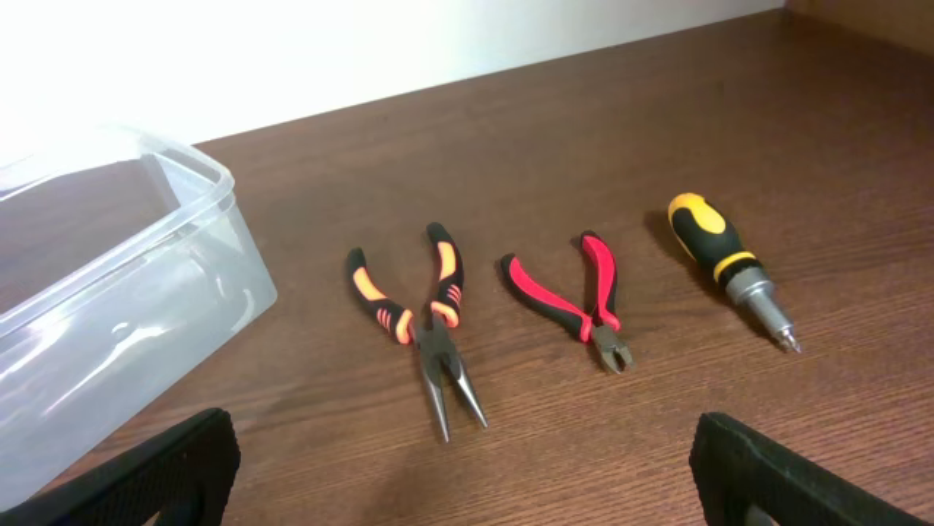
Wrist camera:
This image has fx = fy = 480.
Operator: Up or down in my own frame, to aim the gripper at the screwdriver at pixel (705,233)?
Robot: down
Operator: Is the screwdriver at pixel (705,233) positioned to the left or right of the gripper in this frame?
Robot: right
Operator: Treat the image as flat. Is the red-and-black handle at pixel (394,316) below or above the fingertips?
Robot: above
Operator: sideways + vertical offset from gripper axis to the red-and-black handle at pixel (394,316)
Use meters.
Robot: left: 0.042m, then down: 0.077m
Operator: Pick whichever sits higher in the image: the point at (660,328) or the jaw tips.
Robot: the point at (660,328)
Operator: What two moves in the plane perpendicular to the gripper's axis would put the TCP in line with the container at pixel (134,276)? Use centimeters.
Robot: left: 16.7cm, then down: 3.4cm
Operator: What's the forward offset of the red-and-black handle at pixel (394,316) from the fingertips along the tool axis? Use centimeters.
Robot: 17.3cm
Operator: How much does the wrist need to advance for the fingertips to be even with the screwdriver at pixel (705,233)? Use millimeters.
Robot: 196mm
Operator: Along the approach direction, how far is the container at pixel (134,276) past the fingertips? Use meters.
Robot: 0.140m
